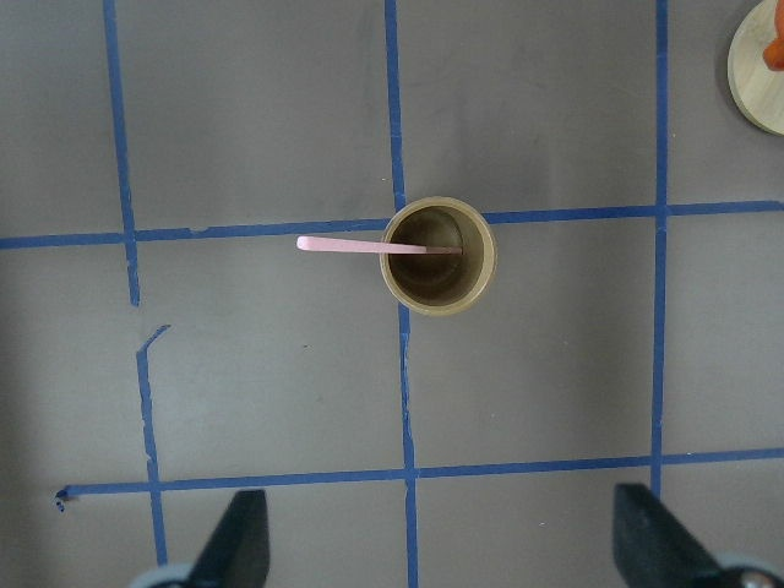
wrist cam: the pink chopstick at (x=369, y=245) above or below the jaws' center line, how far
In the wrist view, the vertical jog that puts the tool tip in line with the pink chopstick at (x=369, y=245) is 7.0 cm up.
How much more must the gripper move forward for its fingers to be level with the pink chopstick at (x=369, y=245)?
Moving straight along its axis, the tool tip reaches the level of the pink chopstick at (x=369, y=245) after 21.5 cm.
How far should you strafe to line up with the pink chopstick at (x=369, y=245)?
The lateral move that lines the hand up with the pink chopstick at (x=369, y=245) is 2.9 cm to the left.
